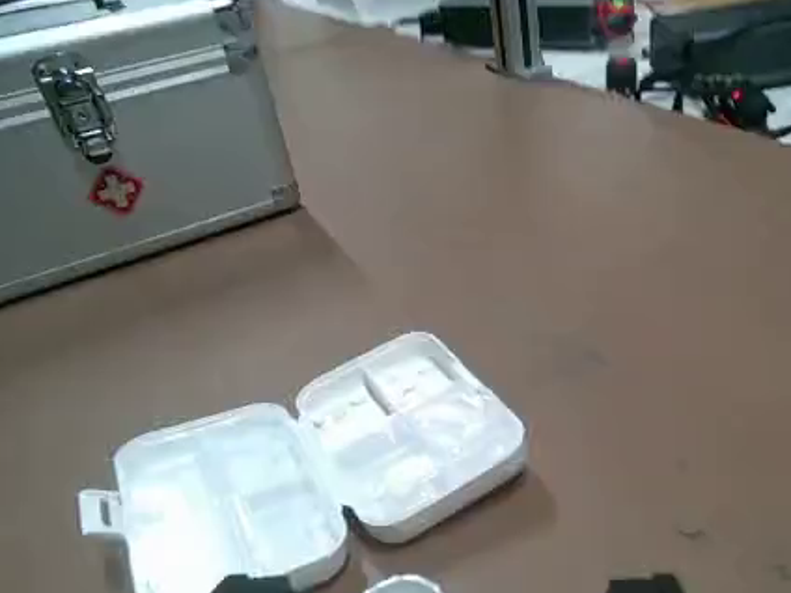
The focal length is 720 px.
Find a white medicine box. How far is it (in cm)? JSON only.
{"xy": [400, 439], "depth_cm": 30.6}
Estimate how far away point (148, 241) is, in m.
0.52
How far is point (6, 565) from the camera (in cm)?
29.6
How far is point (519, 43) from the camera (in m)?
0.79
